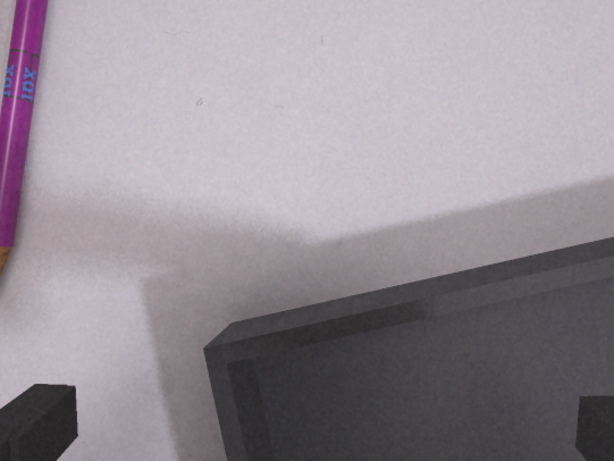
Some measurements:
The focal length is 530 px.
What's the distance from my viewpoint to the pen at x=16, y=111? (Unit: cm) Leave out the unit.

15.6

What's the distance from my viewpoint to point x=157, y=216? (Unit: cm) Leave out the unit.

16.2

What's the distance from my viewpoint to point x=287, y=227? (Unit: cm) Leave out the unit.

16.1

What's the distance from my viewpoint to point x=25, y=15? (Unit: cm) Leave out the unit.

15.6

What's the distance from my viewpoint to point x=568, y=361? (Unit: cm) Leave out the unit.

15.4

